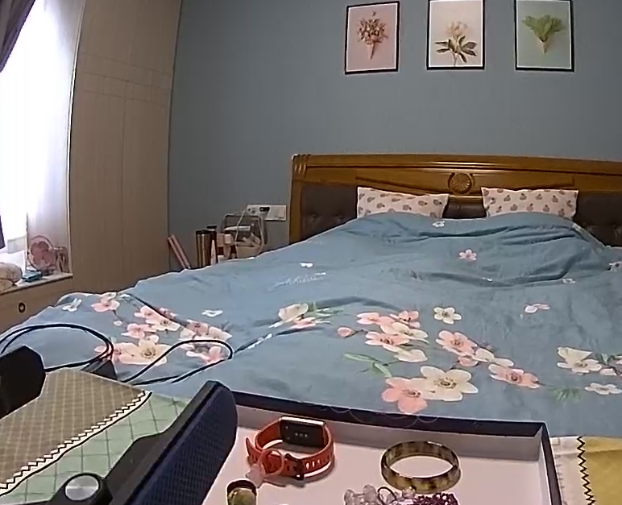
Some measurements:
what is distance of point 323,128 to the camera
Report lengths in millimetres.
2655 millimetres
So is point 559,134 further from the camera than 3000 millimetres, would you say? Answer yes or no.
no
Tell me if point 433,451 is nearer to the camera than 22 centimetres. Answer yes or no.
no
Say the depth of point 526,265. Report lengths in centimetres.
165.7 centimetres
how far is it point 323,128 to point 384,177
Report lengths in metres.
0.482 metres
